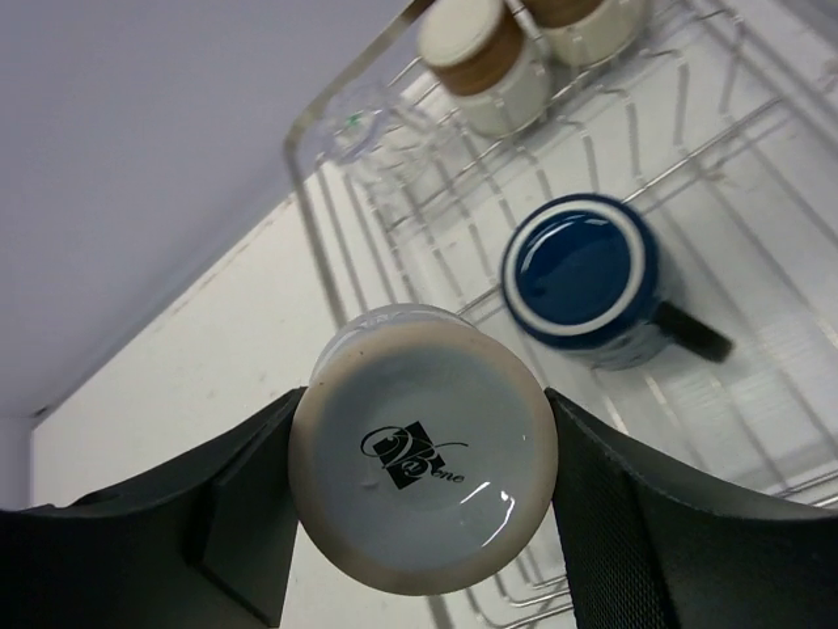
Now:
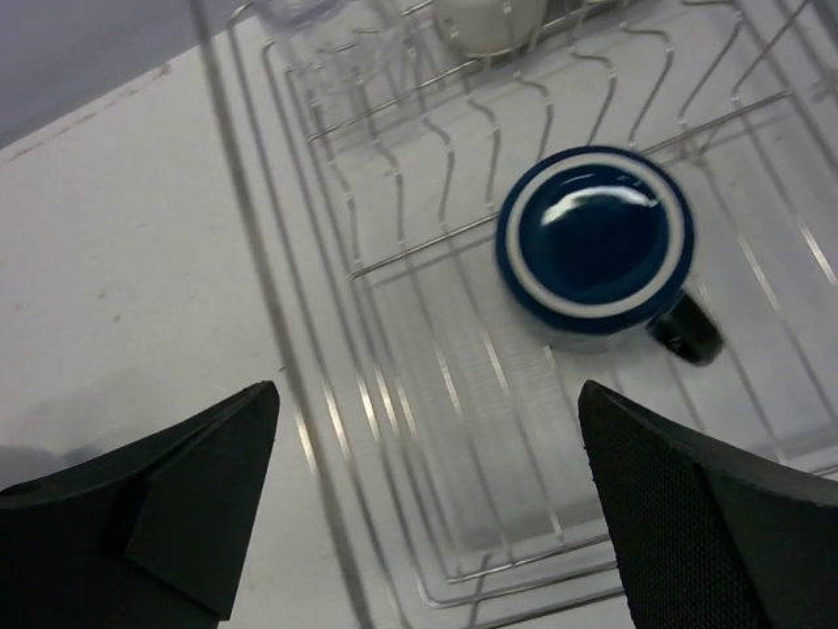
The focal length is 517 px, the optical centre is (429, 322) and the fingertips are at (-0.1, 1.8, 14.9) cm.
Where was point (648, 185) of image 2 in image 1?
[608, 219]
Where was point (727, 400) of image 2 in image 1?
[770, 397]
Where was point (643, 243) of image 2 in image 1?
[610, 265]
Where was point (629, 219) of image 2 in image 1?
[596, 249]
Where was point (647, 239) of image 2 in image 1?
[612, 261]
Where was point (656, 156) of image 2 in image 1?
[670, 181]
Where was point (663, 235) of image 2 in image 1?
[625, 256]
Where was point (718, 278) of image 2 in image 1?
[748, 281]
